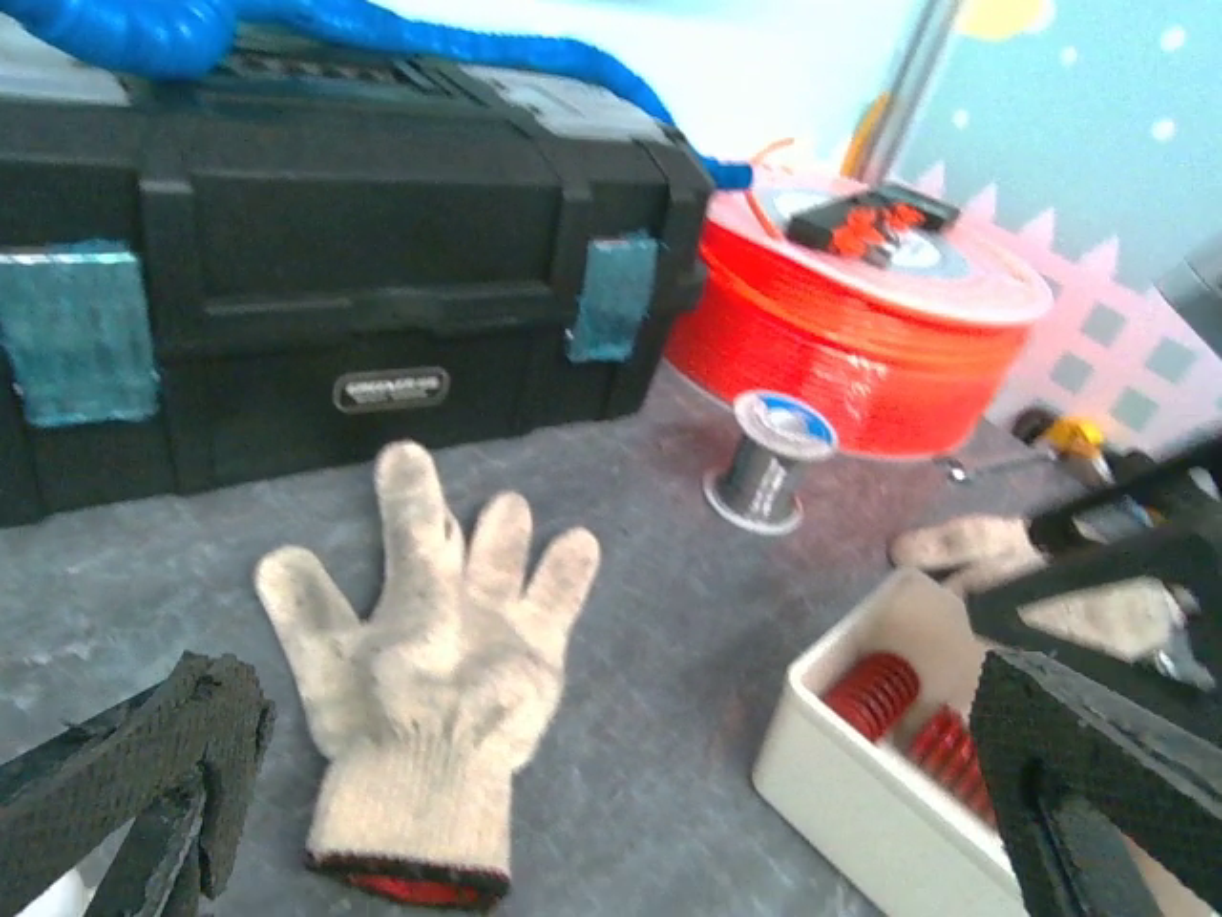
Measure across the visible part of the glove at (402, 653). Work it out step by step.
True span ≈ 16.7 cm
Edge pixels: (340, 873), (446, 501)
Span in pixels = √((446 - 340)² + (873 - 501)²) = 387 px
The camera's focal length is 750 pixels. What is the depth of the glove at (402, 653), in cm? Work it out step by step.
Distance from the camera = focal length · true span / span in pixels = 750 · 16.7 / 387 = 32.4 cm
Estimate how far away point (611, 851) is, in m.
0.284
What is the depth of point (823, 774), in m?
0.285
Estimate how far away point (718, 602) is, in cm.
40.8
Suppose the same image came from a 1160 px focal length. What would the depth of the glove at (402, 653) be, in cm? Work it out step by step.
Distance from the camera = focal length · true span / span in pixels = 1160 · 16.7 / 387 = 50.1 cm
